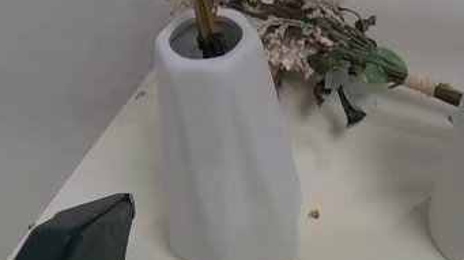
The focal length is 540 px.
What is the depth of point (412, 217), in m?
0.302
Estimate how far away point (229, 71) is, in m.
0.197
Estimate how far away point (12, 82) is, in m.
0.395
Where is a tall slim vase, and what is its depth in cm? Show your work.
Location: (232, 180)
Opposite edges: (163, 150), (288, 141)
Apparent size = sqrt((288 - 163)^2 + (150 - 141)^2) = 125 px
True size ≈ 5.5 cm
Distance = focal length * true size / apparent size = 540 * 5.5 / 125 = 23.8 cm
